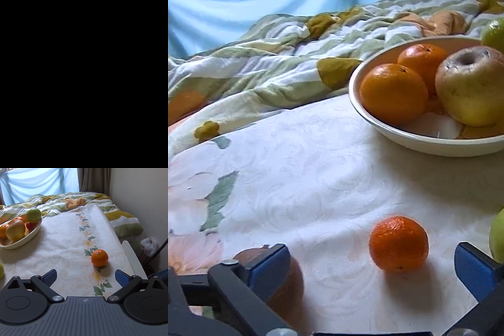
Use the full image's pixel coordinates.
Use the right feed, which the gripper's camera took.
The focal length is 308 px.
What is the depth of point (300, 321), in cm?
17.1
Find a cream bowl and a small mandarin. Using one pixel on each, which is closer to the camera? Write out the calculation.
Cream bowl: at (454, 147), depth ~ 21.1 cm
Small mandarin: at (398, 243), depth ~ 16.7 cm
Compare the depths: 16.7 < 21.1
Closer to the camera: small mandarin
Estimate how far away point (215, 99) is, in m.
0.754
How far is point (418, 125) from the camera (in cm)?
26.5
